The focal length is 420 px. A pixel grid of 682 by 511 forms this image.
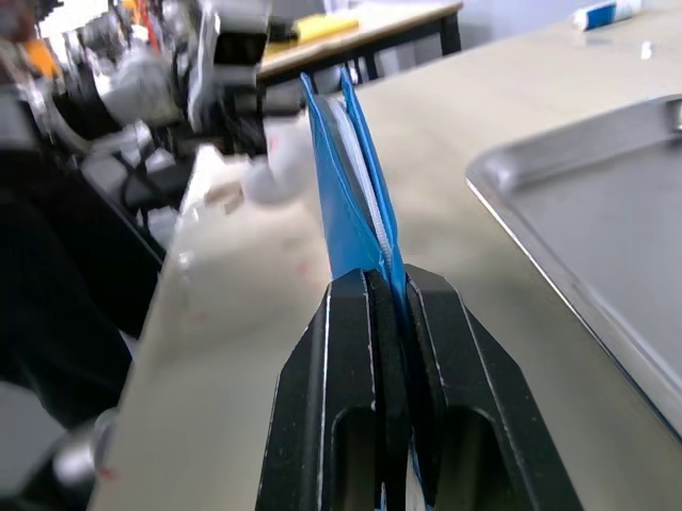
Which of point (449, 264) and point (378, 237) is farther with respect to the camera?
point (449, 264)

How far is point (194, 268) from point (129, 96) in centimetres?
15.8

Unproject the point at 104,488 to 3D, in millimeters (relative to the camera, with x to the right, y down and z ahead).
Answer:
(-116, 114, 204)

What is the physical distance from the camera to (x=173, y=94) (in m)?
0.358

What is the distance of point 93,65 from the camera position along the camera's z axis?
0.368 m

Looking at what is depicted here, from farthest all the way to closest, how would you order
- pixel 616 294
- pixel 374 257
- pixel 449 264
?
pixel 449 264 > pixel 616 294 > pixel 374 257

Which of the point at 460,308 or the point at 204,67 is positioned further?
the point at 204,67

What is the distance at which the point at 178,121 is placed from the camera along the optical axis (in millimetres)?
368

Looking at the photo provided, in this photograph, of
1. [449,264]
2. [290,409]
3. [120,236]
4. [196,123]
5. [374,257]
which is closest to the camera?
[290,409]

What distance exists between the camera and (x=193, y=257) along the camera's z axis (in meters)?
0.375

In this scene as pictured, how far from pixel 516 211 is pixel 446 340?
0.823 ft

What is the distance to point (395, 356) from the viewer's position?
66 millimetres

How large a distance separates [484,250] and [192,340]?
0.199 meters

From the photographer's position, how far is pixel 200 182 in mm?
559

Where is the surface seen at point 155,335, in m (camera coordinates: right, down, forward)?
(-0.131, 0.056, 0.296)

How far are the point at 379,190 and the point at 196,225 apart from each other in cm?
36.5

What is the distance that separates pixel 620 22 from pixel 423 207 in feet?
1.800

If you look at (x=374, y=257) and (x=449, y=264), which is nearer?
(x=374, y=257)

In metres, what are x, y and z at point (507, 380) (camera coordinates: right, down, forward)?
(0.025, 0.018, 0.062)

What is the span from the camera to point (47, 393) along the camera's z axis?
0.814 m

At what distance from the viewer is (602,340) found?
7.31 inches

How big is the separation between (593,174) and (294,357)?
0.314 meters

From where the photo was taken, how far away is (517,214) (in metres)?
0.285
